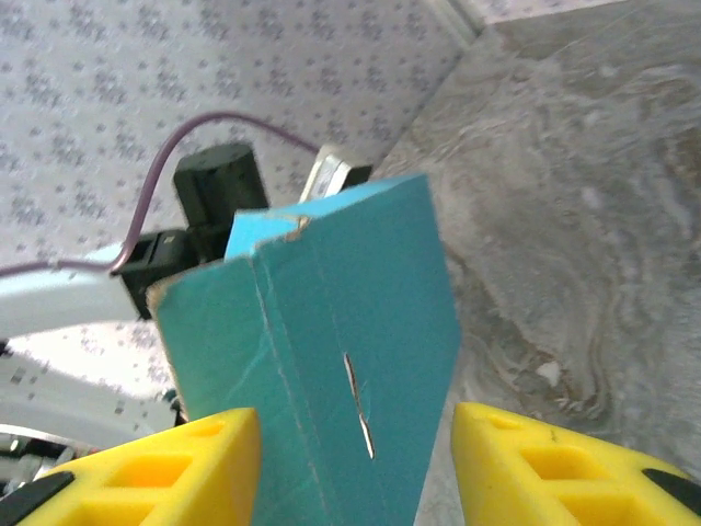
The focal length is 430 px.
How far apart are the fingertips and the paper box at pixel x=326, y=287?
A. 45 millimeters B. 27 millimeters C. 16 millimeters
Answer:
A.
